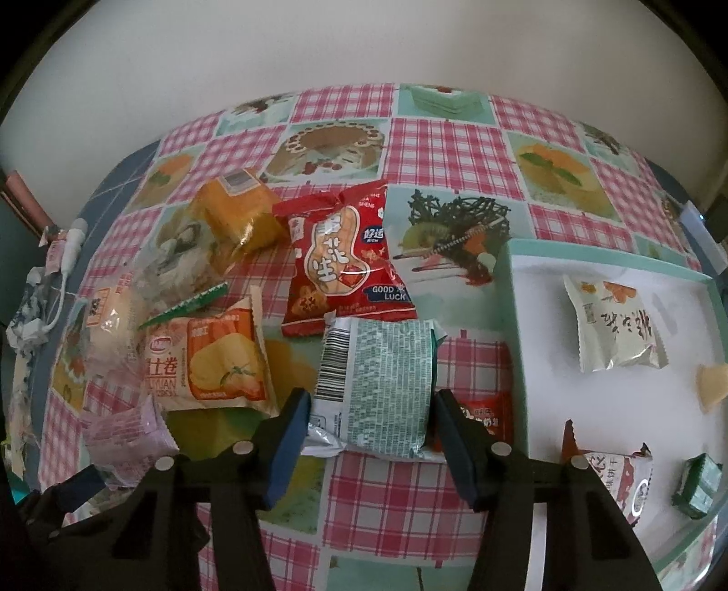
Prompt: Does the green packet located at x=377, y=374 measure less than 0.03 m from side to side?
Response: No.

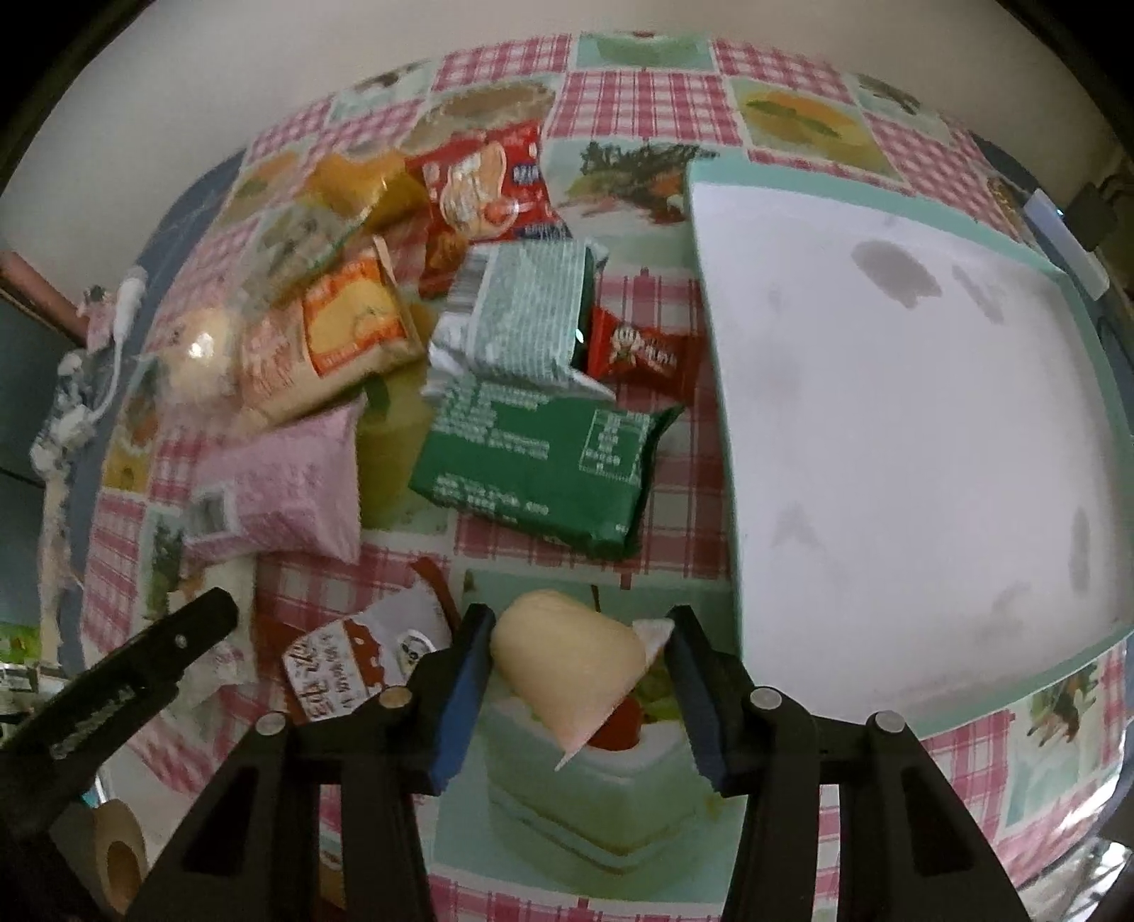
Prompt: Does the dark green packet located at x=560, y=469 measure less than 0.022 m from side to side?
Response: No.

